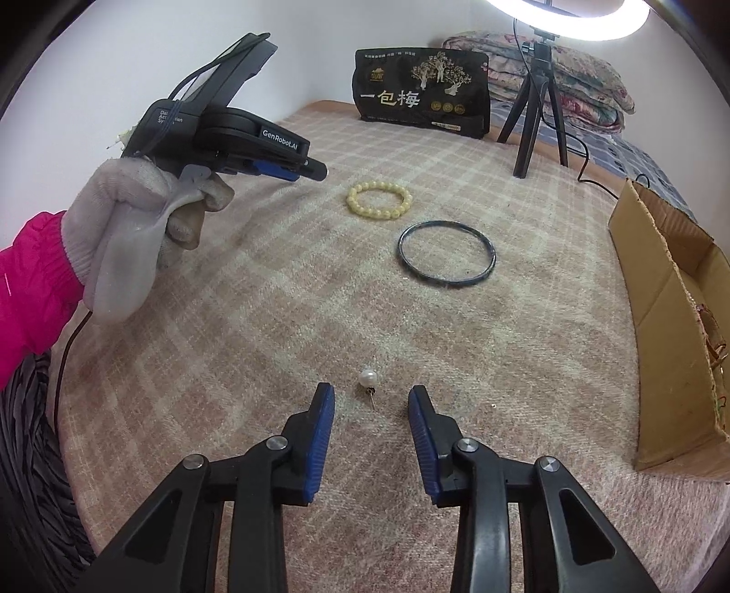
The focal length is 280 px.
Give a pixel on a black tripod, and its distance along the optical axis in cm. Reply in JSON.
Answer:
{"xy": [534, 119], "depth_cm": 23.6}

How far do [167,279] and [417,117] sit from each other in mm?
425

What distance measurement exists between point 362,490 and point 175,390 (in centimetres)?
12.6

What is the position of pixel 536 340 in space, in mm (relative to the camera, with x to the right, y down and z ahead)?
(97, 13, 141)

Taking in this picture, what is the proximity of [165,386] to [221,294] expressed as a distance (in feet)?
0.250

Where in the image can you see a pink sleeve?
(27, 283)

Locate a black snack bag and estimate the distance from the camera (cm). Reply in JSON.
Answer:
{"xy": [420, 95], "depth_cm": 34.2}

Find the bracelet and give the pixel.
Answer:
(379, 199)

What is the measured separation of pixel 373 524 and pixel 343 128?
504 millimetres

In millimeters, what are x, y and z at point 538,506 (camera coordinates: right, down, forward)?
(45, 50, 52)

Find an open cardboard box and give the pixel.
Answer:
[661, 319]

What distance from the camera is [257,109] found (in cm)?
42.5

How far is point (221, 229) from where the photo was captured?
23.3 cm

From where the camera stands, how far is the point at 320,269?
0.187 m

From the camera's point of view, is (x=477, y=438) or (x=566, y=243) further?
(x=566, y=243)

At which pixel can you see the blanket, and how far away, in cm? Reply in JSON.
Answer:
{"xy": [227, 319], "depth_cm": 16.9}

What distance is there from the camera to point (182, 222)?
5.81 inches

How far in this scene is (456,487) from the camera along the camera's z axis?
63 millimetres

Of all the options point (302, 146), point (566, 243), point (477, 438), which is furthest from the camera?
point (566, 243)

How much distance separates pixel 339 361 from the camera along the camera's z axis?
5.69 inches

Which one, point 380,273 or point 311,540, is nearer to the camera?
point 311,540

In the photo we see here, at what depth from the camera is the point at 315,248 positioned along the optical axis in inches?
7.94

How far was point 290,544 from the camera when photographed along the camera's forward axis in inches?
3.57
